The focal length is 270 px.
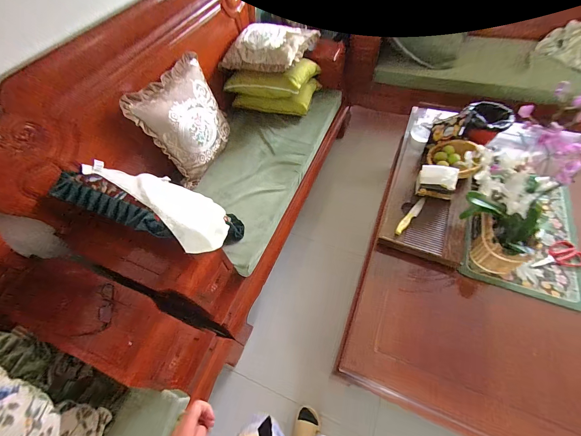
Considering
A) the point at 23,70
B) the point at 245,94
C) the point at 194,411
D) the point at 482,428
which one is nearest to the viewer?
the point at 194,411

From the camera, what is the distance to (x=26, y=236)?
96.4 centimetres

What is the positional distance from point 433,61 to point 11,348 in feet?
7.585

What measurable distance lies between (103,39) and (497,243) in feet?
5.268

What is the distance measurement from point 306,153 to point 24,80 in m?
1.042

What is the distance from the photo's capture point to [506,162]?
70.9 centimetres

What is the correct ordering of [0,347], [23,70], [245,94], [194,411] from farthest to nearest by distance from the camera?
1. [245,94]
2. [23,70]
3. [0,347]
4. [194,411]

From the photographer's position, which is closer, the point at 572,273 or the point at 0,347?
the point at 0,347

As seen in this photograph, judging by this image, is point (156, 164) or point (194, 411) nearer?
point (194, 411)

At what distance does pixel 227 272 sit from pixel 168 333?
0.280 m

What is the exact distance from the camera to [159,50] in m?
1.168

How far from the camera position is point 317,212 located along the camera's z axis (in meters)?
1.988

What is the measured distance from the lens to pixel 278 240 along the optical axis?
1302 mm

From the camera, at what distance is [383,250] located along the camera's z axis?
1.050 m

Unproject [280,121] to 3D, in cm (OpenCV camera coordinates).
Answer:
(-5.4, -54.7, 151.2)

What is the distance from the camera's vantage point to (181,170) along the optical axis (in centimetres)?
122.7

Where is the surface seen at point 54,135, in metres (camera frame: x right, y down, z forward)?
(-0.816, -0.286, 0.929)

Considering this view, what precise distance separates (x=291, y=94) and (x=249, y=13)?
581 millimetres

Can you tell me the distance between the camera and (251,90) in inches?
58.06

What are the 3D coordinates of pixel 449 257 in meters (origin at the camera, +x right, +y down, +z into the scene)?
(0.565, 0.141, 0.947)

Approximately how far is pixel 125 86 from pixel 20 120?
1.352ft

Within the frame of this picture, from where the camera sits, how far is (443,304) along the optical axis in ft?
4.014
